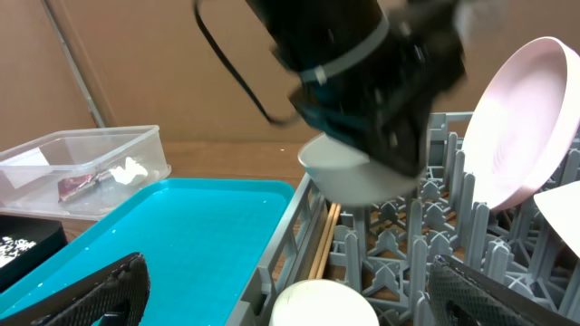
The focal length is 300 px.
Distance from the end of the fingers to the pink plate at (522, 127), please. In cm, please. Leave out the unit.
33
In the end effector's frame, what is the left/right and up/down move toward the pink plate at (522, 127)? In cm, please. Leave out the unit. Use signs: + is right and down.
[25, 2]
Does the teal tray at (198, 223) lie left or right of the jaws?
left
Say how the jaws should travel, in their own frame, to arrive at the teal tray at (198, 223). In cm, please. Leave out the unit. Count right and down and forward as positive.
[-14, 20, 29]
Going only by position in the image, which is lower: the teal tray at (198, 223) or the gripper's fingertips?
The gripper's fingertips
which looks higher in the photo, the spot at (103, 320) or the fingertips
The fingertips
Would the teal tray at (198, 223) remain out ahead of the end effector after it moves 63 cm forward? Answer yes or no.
No
